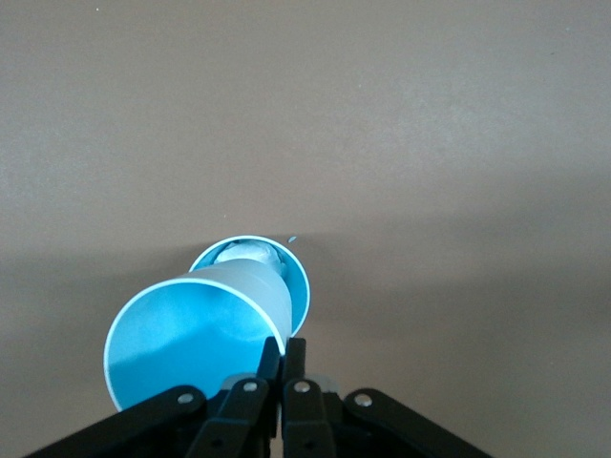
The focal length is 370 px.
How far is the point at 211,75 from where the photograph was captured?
283 millimetres

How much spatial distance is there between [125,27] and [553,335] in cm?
45.5

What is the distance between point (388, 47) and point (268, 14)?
98mm

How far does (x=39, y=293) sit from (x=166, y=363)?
0.180 meters

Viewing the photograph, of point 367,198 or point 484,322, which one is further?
point 484,322

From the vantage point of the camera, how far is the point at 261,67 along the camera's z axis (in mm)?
287

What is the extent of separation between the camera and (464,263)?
0.330 meters

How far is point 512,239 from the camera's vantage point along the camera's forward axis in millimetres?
335

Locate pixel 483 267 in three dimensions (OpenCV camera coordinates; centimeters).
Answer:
(15.8, 3.1, 33.4)

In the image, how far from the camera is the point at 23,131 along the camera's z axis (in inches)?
10.62

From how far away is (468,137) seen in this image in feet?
1.042

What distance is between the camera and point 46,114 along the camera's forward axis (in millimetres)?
270

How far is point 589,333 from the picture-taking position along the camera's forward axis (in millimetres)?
358

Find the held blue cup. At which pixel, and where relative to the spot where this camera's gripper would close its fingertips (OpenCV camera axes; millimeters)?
(197,334), offset (-50, -7, 36)

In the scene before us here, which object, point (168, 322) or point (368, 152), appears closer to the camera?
point (168, 322)

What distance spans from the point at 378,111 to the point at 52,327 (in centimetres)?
31.3

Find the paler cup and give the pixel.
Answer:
(286, 272)

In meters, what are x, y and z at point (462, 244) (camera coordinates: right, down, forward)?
(0.137, 0.010, 0.328)

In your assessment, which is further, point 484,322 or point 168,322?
point 484,322
